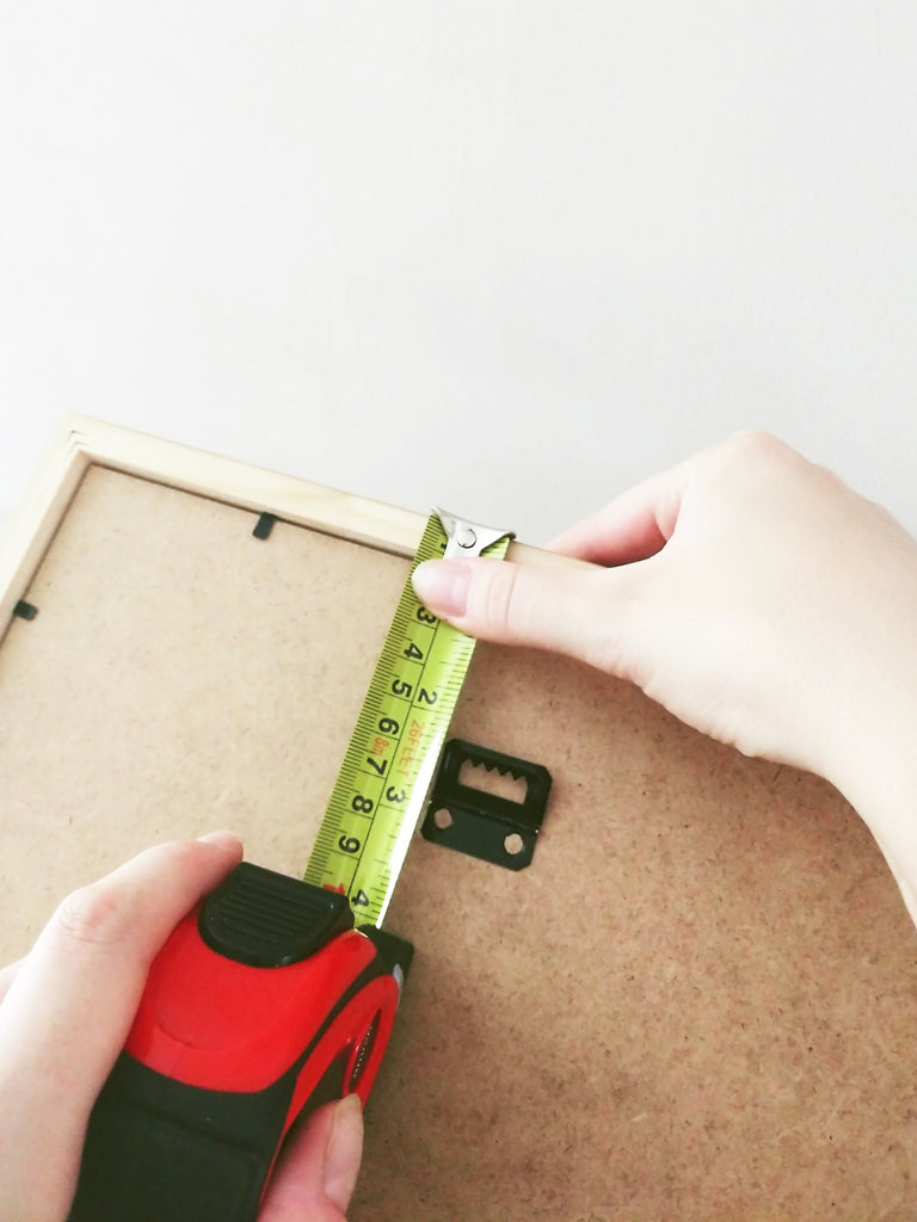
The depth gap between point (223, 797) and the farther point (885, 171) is 5.8 centimeters.
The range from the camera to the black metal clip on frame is 29.1 centimeters.
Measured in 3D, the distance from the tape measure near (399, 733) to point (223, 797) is 4.7 centimeters.
